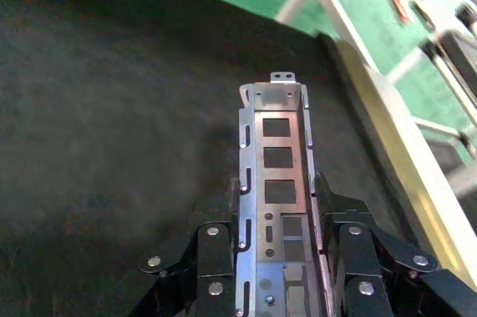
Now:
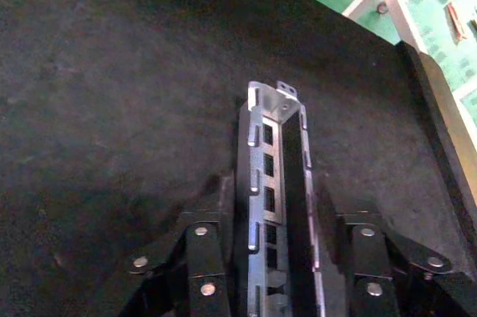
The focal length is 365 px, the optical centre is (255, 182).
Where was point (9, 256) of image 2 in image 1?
[12, 275]
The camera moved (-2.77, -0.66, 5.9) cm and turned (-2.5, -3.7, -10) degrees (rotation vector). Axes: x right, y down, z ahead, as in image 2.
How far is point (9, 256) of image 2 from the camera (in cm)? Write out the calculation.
Match in image 1: (12, 275)
Lens distortion: small
With the camera's turn undone = (12, 275) rotated by (2.5, 3.7, 10) degrees = (36, 216)
Disparity in y = 216 - 256 = -40 px
Pixels from centre = 216 - 182 = 34 px
Depth = (focal length · move down - pixels from centre · move ahead) / disparity = (365 · (-0.66) - 34 · 5.9) / (-40) = (-240.9 - 200.6) / (-40) = -441.5 / (-40) = 11.0 cm
